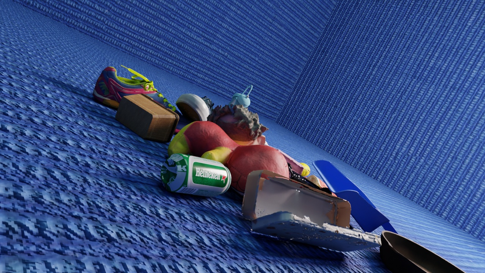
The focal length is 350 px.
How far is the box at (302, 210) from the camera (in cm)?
53.0
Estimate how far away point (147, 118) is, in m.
0.646
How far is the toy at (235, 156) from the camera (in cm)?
61.4
